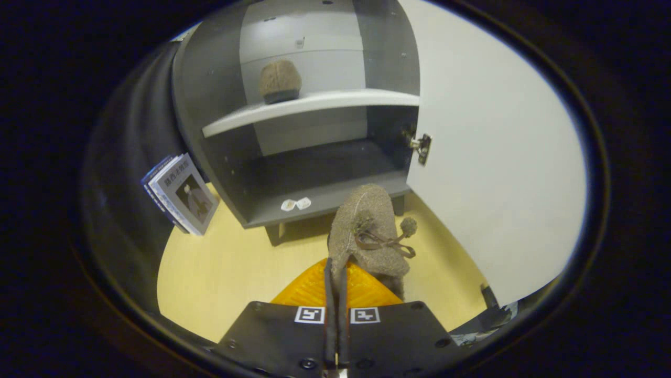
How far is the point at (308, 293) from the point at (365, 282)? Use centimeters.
3.9 centimeters
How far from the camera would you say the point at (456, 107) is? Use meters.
0.163 meters
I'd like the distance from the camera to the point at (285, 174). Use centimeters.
39.8 centimeters
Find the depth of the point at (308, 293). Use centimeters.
8.7 centimeters
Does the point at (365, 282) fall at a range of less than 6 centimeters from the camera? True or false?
false
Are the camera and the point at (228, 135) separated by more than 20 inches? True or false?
false
